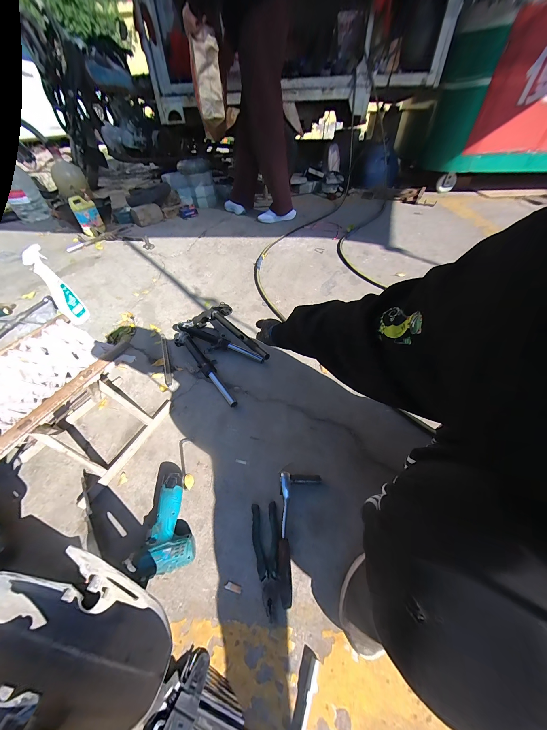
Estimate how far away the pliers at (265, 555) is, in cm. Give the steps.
Opposite edges: (270, 503), (272, 622)
True size across the line of sight ≈ 24.6 cm
Size in pixels = √((272 − 270)² + (622 − 503)²) = 119 px
Focal length ≈ 240 px
Distance = focal length × true size / size in pixels = 240 × 24.6 / 119 = 49.6 cm
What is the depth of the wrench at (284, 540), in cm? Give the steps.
Opposite edges: (289, 473), (286, 610)
True size across the line of sight ≈ 29.2 cm
Size in pixels = √((289 − 286)² + (610 − 473)²) = 137 px
Distance = focal length × true size / size in pixels = 240 × 29.2 / 137 = 51.2 cm
